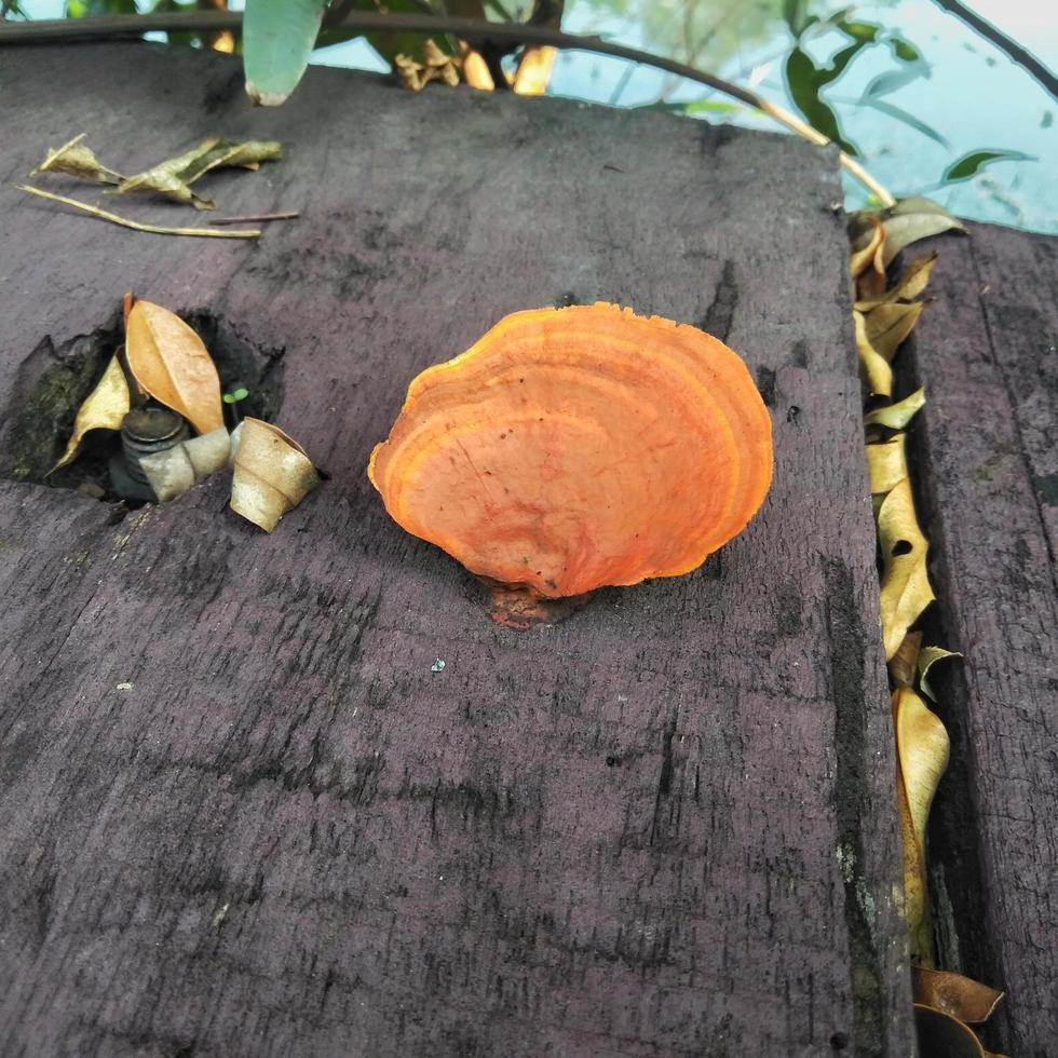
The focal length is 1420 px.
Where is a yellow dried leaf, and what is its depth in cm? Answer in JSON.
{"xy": [917, 803], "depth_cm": 26.9}
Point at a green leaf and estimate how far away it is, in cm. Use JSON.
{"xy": [810, 96], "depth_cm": 44.0}
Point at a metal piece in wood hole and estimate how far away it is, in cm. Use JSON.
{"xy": [149, 436], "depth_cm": 29.3}
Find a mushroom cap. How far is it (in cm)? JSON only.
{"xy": [579, 451], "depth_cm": 25.8}
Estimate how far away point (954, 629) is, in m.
0.287
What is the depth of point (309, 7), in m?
0.331
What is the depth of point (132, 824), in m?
0.240
